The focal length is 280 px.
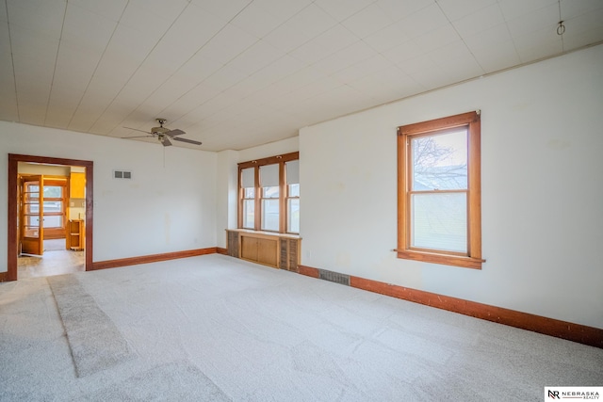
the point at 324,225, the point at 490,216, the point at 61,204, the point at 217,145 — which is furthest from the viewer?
the point at 61,204

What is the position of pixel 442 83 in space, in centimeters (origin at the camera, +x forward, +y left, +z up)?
(361, -180, 151)

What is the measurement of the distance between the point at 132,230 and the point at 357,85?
5.80 metres

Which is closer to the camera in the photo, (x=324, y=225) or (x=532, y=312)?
(x=532, y=312)

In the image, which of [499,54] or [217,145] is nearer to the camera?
[499,54]

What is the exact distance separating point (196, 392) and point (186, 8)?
2926 mm

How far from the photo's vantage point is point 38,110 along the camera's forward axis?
4.50 meters

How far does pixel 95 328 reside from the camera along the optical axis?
3111 millimetres

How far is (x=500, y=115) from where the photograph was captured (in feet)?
10.8

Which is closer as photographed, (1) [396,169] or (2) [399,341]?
(2) [399,341]

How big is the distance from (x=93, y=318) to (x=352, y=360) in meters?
3.07

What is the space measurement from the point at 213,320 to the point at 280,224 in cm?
328

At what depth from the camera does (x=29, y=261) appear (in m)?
6.84

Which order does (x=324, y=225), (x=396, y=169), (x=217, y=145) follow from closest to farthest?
(x=396, y=169), (x=324, y=225), (x=217, y=145)

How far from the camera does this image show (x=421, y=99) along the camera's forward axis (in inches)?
155

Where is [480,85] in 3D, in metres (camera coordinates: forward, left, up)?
(3.44, -2.18, 1.42)

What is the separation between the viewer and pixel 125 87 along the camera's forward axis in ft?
12.0

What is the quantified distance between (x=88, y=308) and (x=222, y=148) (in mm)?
4722

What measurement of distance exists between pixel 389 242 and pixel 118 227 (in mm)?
5745

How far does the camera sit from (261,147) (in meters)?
7.06

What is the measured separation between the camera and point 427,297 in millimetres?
3816

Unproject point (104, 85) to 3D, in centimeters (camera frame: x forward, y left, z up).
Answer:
(358, 251, 147)

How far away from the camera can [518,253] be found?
3.16 meters
